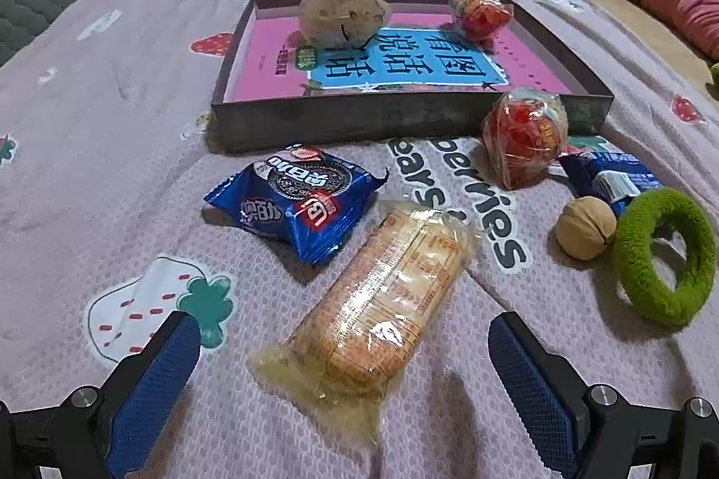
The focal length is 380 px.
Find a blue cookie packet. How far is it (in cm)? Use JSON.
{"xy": [295, 199], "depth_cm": 17.8}
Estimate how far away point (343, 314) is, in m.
0.130
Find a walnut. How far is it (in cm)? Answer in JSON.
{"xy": [585, 228], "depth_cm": 15.9}
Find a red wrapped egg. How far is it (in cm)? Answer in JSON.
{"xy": [480, 13], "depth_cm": 31.8}
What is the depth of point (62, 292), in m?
0.152
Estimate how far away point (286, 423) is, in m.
0.123
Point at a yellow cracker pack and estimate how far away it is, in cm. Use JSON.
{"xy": [379, 312], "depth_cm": 13.2}
